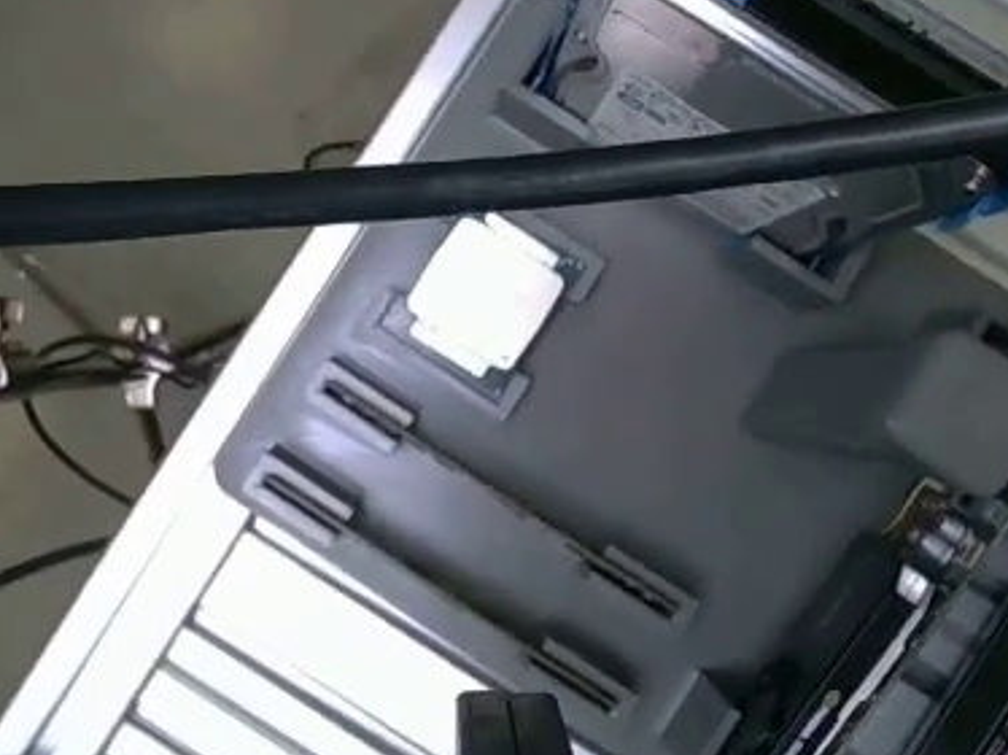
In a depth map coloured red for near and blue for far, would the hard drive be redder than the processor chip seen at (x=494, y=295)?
yes
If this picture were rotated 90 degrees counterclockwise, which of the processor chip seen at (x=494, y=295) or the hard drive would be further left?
the hard drive
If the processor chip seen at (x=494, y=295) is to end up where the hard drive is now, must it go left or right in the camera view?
right
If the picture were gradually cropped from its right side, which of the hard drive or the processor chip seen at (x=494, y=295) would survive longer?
the processor chip
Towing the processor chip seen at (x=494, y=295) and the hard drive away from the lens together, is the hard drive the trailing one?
yes
